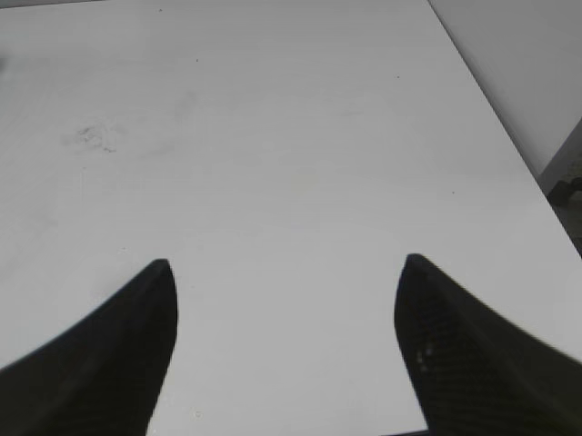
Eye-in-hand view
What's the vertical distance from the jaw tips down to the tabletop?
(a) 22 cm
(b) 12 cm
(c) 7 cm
a
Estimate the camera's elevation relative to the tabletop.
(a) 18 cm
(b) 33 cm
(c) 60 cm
b
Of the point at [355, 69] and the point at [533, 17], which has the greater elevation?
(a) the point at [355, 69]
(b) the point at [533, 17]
b
